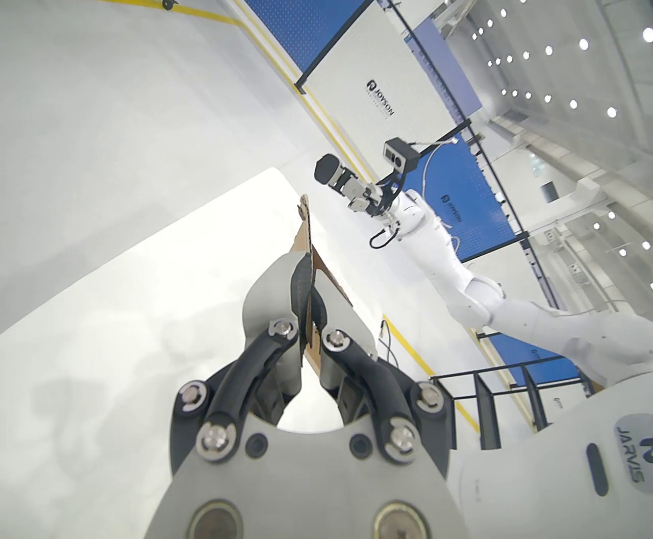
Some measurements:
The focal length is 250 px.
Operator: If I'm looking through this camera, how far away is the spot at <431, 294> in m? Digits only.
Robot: 2.93
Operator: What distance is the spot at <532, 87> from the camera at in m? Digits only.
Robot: 4.09
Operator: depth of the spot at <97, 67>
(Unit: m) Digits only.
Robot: 1.06
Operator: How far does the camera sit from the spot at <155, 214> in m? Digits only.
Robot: 1.02
